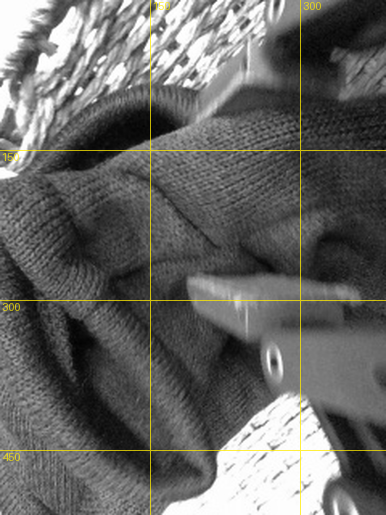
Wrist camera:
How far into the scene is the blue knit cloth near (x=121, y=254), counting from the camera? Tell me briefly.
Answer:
Around 8.6 centimeters.
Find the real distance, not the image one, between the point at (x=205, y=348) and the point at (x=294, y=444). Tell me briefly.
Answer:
About 9.7 centimeters apart.
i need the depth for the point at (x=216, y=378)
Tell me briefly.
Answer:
10.7 centimeters or so.
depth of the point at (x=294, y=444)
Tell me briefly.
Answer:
Close to 16.3 centimeters.
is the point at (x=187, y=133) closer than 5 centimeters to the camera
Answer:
no
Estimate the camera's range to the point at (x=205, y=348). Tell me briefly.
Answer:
I'd estimate 10.0 centimeters.
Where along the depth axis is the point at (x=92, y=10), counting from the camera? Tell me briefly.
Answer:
The depth is 8.0 centimeters.
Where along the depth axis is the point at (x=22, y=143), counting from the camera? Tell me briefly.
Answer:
About 9.3 centimeters.
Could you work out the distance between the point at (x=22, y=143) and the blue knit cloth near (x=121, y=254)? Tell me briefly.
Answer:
My estimate is 4.3 centimeters.
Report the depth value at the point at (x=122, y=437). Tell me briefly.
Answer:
Its depth is about 9.6 centimeters.
